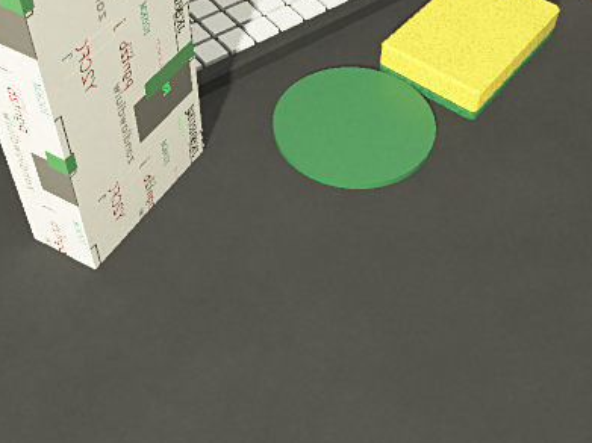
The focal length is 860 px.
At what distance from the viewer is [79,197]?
1.314ft

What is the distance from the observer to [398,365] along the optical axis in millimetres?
411

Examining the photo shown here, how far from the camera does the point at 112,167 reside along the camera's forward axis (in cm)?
41.4

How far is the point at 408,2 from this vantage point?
0.580 m

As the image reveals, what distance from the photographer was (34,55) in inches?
12.99

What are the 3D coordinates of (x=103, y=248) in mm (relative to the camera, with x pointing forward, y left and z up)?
(441, 95, -13)

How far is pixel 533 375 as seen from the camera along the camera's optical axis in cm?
40.7

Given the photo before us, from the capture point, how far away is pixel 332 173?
47.8cm

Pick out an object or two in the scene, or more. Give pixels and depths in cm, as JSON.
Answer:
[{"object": "coaster", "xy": [353, 127], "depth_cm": 50.0}, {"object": "box", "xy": [84, 44], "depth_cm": 35.3}]

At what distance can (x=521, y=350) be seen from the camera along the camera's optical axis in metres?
0.415

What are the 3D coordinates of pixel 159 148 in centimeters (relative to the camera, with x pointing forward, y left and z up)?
(44.7, 7.0, 3.8)
